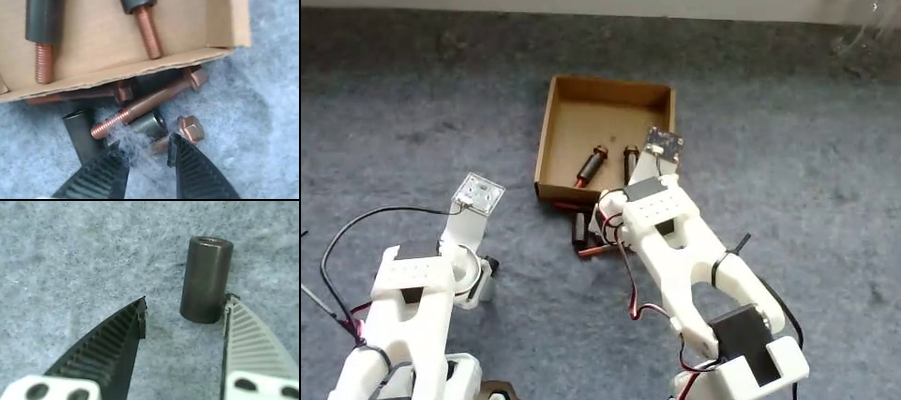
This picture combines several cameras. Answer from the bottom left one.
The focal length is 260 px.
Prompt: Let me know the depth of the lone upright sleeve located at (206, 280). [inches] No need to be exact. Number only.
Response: 5

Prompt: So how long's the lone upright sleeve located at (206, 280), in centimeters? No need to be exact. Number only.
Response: 4

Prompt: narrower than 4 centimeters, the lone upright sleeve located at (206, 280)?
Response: yes

